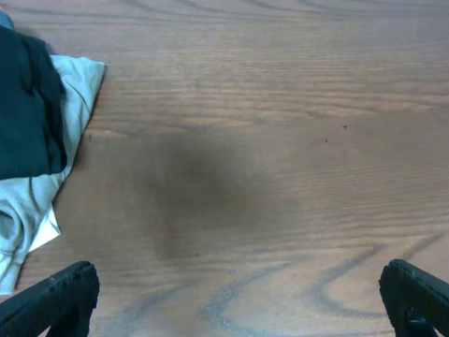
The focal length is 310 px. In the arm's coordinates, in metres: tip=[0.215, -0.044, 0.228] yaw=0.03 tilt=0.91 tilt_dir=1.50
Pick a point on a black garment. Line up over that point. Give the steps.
Black garment: pixel (0, 83)
Going straight down, the gripper lands at: (210, 302)
Error right in the image ≈ -0.208 m
Error up in the image ≈ 0.180 m
Image right, in the arm's axes = (cos(yaw), sin(yaw)) = (cos(0.03), sin(0.03)) = (1.000, 0.030)
Image up, in the arm's axes = (-sin(yaw), cos(yaw)) = (-0.030, 1.000)
Move = error right × image right + error up × image up = -0.208 × (1.000, 0.030) + 0.180 × (-0.030, 1.000) = (-0.213, 0.174) m
New position = tip + move = (0.215, -0.044) + (-0.213, 0.174) = (0.002, 0.130) m
Length of the move = √((-0.213)² + 0.174²) = 0.275 m
Lined up already (within 0.02 m)? 0.275 ≥ 0.02, so no
